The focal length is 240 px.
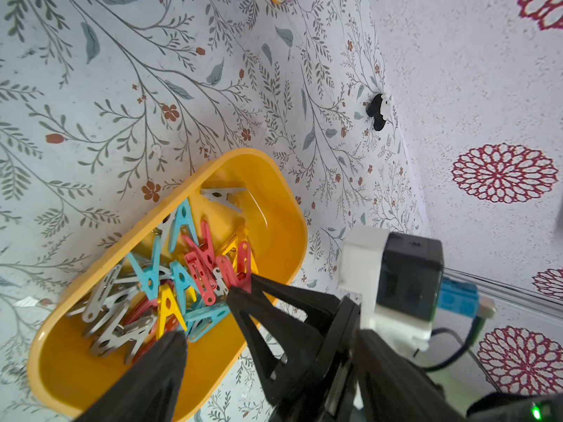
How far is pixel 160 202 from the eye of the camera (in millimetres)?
216

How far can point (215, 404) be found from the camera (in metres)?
0.330

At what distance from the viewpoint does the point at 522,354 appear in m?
0.709

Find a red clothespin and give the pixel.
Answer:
[243,270]

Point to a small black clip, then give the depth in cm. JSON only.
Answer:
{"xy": [378, 111], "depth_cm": 44.6}

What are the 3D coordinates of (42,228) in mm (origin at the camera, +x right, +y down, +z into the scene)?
(-190, 13, 182)

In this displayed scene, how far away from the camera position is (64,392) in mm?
162

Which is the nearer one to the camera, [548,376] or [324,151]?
[324,151]

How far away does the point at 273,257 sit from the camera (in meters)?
0.316

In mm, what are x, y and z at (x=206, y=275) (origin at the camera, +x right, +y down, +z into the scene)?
(-82, 65, 253)

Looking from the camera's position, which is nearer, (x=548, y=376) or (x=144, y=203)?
(x=144, y=203)

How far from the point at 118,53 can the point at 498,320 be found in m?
1.095

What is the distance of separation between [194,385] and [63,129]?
0.824 ft

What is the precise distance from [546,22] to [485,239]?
20.86 inches

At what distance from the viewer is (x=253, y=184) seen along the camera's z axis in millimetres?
293

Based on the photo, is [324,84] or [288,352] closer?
[288,352]

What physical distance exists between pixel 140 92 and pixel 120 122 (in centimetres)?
3.2

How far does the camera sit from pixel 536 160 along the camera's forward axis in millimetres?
471

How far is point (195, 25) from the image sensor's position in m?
0.230
